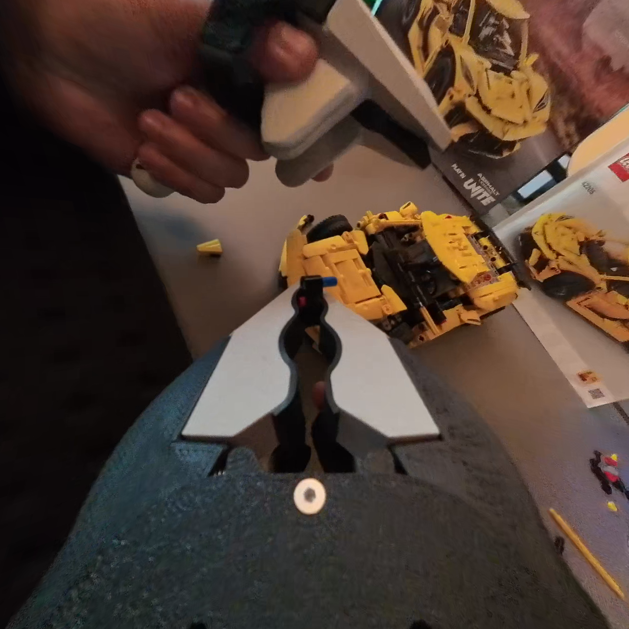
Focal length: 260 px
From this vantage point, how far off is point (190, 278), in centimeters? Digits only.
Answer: 18
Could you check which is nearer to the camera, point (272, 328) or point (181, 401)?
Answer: point (181, 401)
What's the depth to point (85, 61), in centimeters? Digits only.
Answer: 12
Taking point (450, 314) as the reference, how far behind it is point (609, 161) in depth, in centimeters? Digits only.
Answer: 8
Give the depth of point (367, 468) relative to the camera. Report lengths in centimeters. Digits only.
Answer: 6
